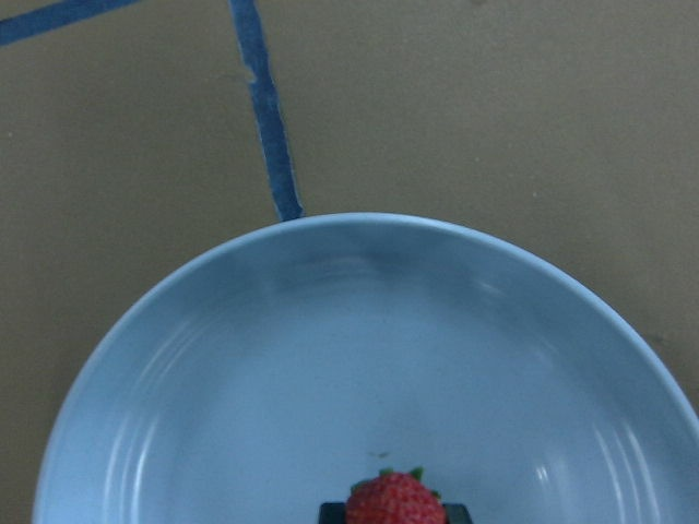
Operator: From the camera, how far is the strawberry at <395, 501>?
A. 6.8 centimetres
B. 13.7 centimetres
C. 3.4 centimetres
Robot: B.
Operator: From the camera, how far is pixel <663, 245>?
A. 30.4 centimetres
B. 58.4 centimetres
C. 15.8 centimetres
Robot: C.
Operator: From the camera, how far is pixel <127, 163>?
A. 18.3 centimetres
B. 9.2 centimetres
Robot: A.
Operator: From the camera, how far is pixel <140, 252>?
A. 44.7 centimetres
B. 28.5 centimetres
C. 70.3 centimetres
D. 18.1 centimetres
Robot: D.
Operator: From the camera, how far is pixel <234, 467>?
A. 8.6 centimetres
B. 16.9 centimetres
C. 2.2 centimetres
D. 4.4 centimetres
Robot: B.
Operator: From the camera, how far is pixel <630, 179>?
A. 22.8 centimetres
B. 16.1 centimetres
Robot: B.
